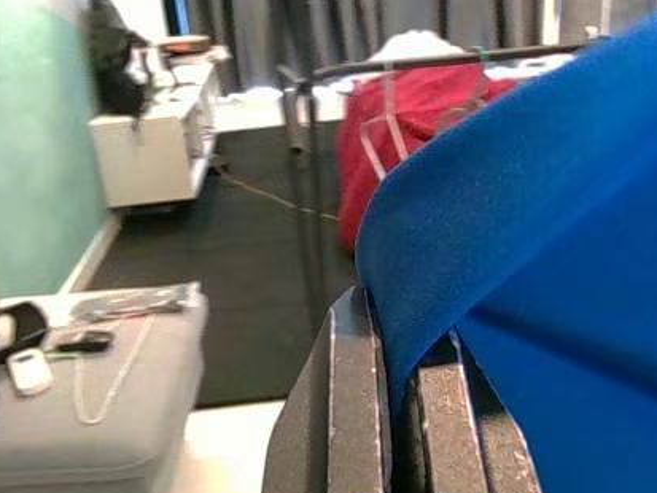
Prompt: Measure how much further back pixel (606, 339) is relative to pixel (366, 360). In millimeters, please. No need to be exact.
Response: approximately 32 mm

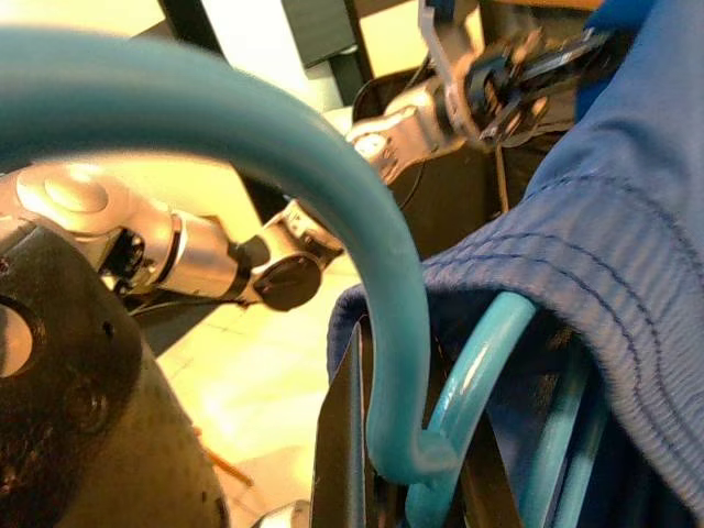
Prompt: Measure how much further back pixel (310, 287) is relative to pixel (36, 117). In millimeters, please. No need to be exact.
Response: approximately 372 mm

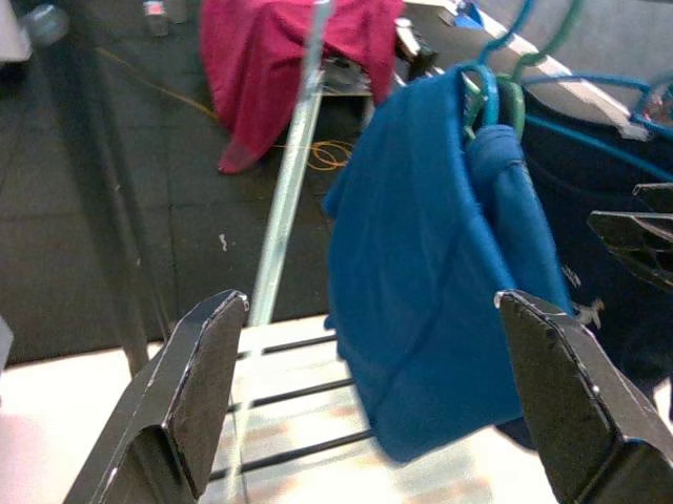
Prompt: Measure how much further back pixel (484, 147) is relative to pixel (631, 450). In millimeters, please. No need to be exact.
Response: approximately 180 mm

